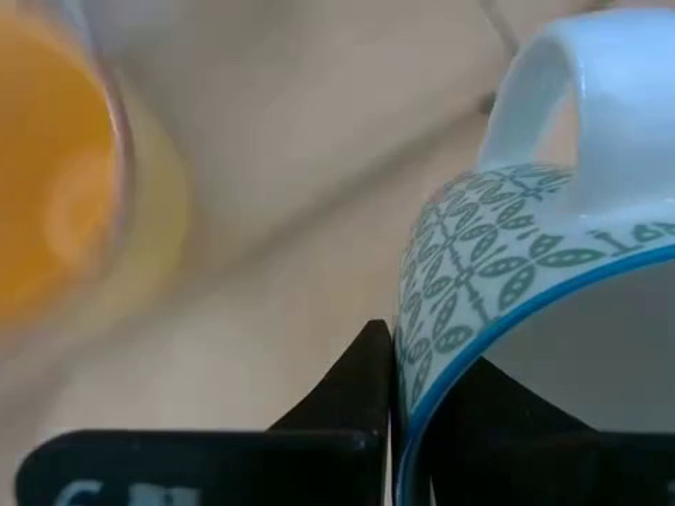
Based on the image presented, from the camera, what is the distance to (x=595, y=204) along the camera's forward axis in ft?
0.25

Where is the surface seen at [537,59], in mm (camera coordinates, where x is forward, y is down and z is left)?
(94, -41, -42)

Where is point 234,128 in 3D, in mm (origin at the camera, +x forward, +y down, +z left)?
(219, -59, 49)

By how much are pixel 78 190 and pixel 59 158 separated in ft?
0.06

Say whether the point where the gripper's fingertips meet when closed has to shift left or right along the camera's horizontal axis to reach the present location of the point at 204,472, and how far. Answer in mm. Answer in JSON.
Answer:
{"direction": "left", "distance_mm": 25}

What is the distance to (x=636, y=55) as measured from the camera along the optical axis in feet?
0.23

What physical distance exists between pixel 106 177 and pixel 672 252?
22.1cm

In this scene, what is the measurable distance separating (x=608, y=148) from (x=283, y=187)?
0.17 meters

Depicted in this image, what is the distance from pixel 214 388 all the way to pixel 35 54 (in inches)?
7.19

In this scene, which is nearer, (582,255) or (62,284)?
(582,255)

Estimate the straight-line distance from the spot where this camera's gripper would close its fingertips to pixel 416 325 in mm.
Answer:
24

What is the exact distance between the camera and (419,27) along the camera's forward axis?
0.23 meters

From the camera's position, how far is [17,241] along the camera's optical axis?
211 millimetres

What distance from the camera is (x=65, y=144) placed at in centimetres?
21.5

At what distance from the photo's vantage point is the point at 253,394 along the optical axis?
25.0cm

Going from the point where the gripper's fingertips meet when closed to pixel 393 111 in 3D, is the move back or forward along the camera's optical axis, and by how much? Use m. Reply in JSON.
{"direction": "forward", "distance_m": 0.114}

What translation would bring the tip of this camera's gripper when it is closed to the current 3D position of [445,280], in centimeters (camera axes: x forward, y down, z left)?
(-2.3, -1.5, -0.6)

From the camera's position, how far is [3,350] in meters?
0.24

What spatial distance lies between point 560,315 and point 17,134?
236 mm

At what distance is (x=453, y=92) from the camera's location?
226 millimetres

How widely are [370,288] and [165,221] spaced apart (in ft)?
0.37

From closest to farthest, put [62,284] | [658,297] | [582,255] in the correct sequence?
[582,255] < [658,297] < [62,284]

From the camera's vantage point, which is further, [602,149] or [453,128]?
[453,128]

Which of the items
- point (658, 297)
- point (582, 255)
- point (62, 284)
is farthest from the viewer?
point (62, 284)

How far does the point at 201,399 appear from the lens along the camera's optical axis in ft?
0.81

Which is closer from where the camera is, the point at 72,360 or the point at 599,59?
the point at 599,59

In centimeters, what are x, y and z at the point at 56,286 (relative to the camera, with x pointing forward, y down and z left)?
(21.2, 1.5, 12.8)
